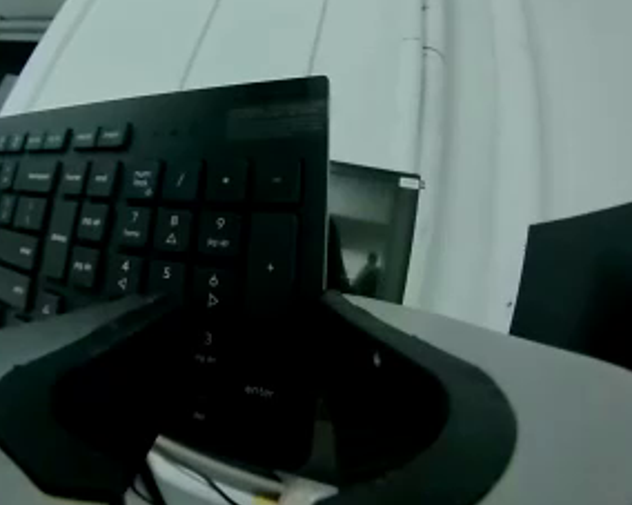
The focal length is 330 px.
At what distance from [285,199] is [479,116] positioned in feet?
2.27

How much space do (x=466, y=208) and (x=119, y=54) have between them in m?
0.92

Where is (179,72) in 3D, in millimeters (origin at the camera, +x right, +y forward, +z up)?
(-327, 682, 423)

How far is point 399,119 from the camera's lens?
564mm

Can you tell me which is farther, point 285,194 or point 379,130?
point 379,130

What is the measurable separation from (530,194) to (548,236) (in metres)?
0.19

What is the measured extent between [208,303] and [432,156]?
1.845ft

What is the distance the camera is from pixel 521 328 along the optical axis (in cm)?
40.2

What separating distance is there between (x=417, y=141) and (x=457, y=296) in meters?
0.28

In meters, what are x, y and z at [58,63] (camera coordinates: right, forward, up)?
(-0.748, 0.687, 0.505)

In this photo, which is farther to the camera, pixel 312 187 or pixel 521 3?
pixel 521 3

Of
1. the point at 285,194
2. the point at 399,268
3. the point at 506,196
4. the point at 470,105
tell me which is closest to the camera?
the point at 285,194

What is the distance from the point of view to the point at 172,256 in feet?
0.35

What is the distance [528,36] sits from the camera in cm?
58.9

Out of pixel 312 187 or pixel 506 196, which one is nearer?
pixel 312 187

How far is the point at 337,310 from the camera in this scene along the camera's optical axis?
100 millimetres

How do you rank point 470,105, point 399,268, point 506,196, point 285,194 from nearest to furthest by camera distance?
point 285,194, point 399,268, point 506,196, point 470,105

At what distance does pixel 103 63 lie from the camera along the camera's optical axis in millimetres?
686

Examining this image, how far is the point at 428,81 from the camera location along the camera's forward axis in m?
0.58

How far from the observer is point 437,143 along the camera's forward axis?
0.59m

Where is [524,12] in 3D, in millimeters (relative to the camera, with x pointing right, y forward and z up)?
(509, 597, 493)

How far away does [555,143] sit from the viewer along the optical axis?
64.7 centimetres

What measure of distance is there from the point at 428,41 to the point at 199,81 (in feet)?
1.72
